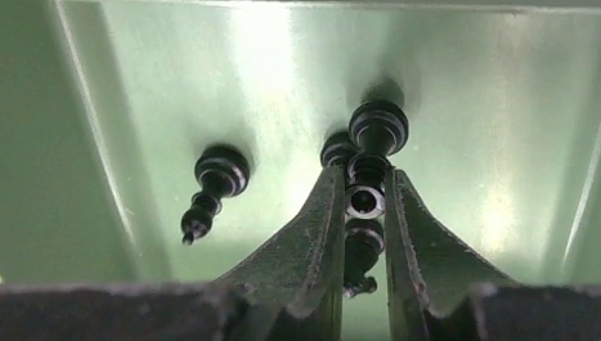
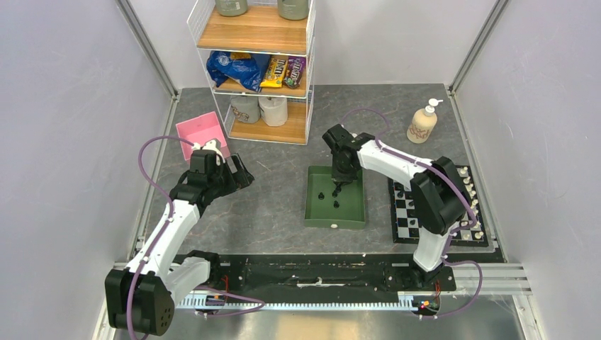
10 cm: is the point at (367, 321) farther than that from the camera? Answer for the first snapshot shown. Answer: yes
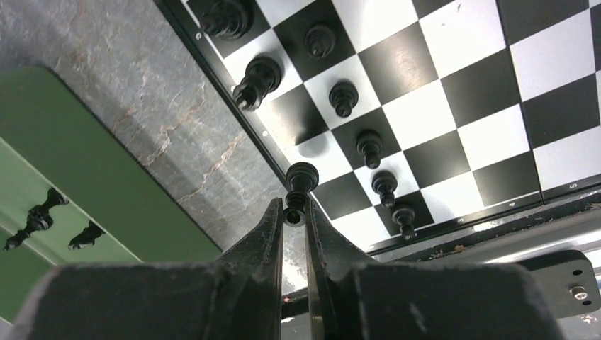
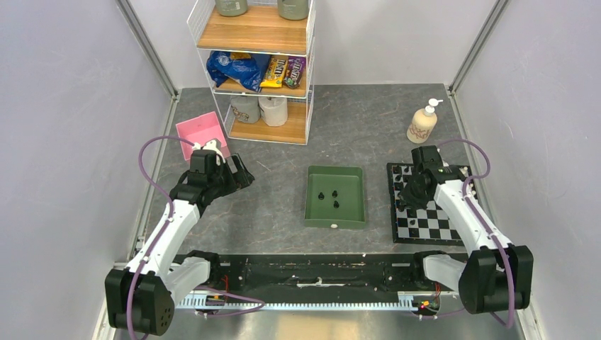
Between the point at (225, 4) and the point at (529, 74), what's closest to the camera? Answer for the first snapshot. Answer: The point at (225, 4) is in front.
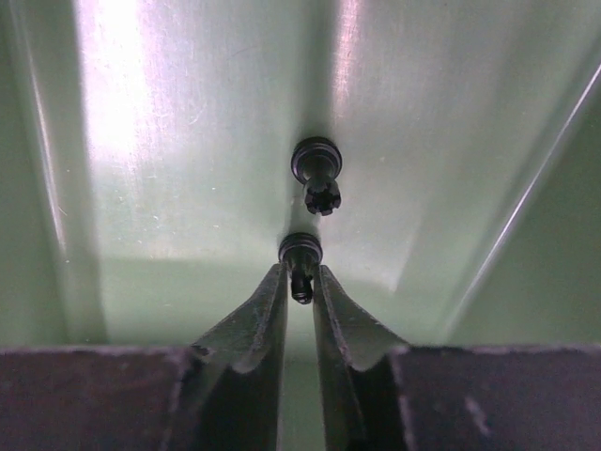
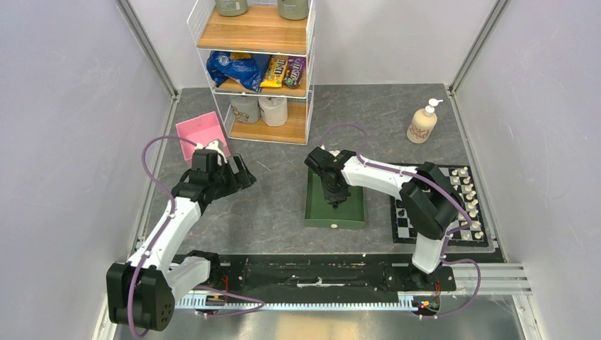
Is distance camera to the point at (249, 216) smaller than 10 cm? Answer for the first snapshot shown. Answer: no
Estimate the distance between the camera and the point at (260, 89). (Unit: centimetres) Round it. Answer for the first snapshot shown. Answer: The depth is 18 cm.
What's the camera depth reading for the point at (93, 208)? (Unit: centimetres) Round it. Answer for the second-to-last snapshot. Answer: 15 cm, roughly.
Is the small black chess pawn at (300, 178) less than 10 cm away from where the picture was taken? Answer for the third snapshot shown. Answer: no
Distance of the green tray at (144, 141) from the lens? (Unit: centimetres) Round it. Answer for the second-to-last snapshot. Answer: Roughly 13 cm.
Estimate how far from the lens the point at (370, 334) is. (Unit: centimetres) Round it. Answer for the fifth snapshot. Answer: It's roughly 8 cm from the lens.
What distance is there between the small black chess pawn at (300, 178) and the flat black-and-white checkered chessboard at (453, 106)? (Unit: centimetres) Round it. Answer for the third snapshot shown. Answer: Approximately 9 cm.
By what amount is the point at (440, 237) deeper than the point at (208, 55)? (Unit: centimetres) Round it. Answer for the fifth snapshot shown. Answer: 5 cm more distance.
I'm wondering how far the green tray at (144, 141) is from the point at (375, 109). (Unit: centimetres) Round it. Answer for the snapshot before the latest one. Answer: My estimate is 8 cm.
